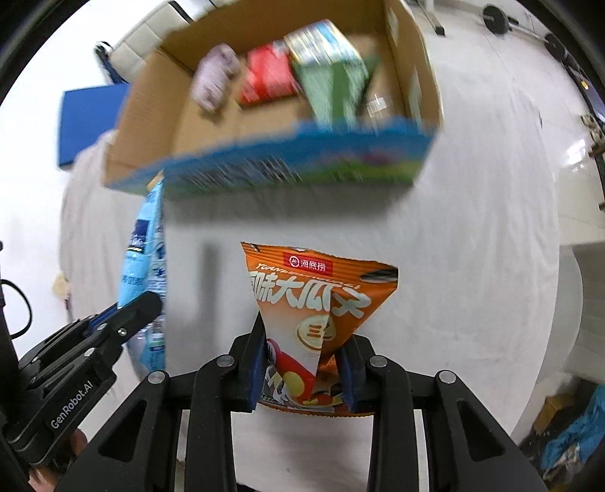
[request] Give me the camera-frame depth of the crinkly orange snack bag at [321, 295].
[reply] approx. 80 mm
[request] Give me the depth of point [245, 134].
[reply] approx. 243 mm
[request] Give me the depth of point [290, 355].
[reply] approx. 86 mm
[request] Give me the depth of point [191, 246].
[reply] approx. 258 mm
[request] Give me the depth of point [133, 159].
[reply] approx. 226 mm
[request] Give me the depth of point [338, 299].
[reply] approx. 81 mm
